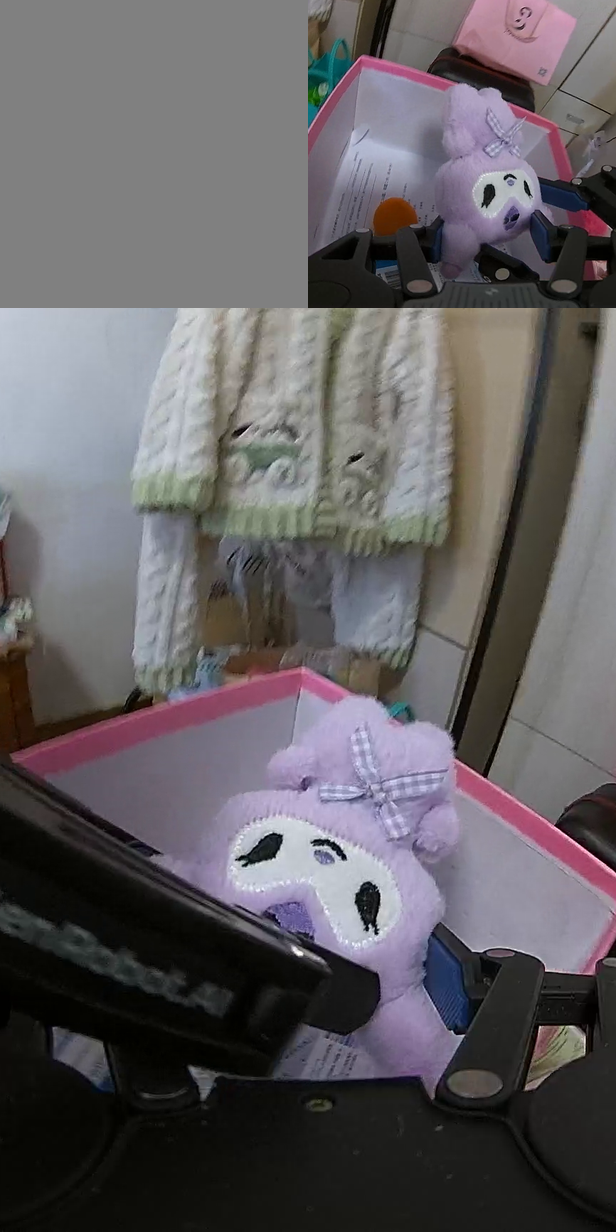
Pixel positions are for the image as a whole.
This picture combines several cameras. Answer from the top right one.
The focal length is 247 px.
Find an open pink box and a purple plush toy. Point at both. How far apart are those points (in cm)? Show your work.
Open pink box: pixel (322, 118), depth ≈ 13.5 cm
Purple plush toy: pixel (487, 198), depth ≈ 13.4 cm
Difference across the image ≈ 12.0 cm
Depth difference = 13.5 - 13.4 = 0.1 cm
Straight-line distance = √(difference across the image² + depth difference²) = √(12.0² + 0.1²) = 12.0 cm
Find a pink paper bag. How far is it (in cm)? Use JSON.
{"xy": [513, 26], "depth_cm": 66.1}
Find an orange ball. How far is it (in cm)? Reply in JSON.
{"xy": [395, 214], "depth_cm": 18.1}
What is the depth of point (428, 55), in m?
0.839
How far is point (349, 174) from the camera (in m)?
0.223
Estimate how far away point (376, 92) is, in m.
0.208
